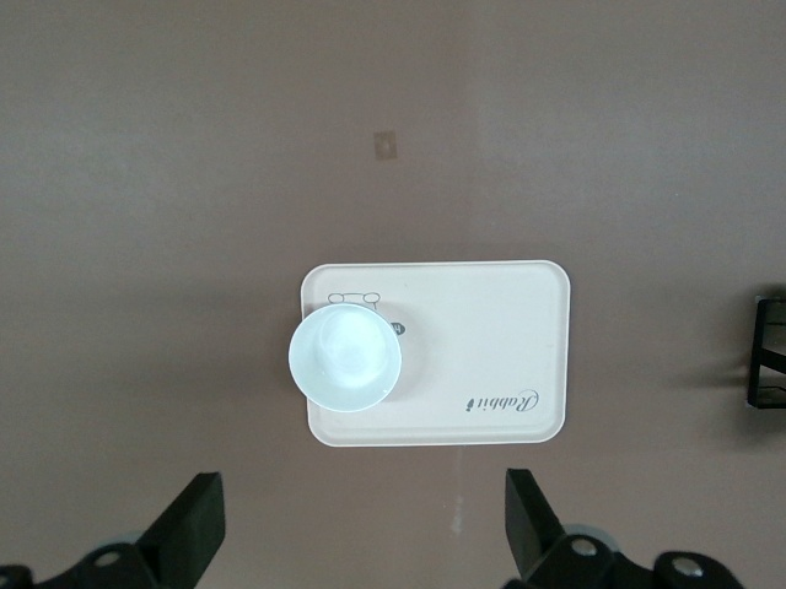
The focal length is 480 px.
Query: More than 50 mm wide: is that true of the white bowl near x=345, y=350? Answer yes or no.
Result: Yes.
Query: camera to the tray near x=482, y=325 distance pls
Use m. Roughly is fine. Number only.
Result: 0.56
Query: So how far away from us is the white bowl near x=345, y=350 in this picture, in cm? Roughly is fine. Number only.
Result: 54
